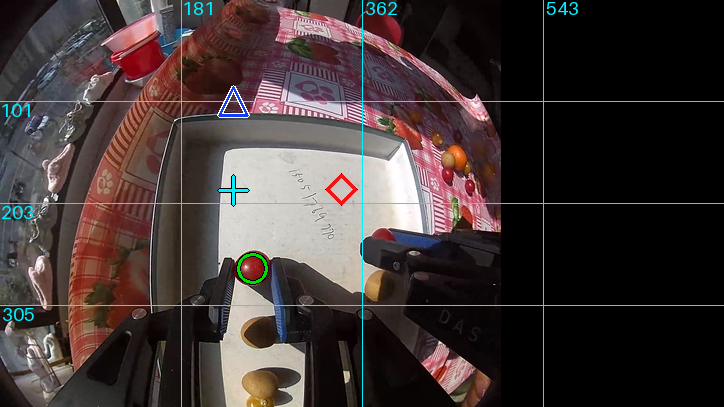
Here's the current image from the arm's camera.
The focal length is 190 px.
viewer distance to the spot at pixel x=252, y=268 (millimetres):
108
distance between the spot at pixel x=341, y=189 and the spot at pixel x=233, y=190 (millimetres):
90
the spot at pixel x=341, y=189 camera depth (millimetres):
153
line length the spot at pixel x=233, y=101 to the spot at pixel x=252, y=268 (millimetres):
169
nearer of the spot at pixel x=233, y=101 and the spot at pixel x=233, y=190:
spot at pixel x=233, y=190
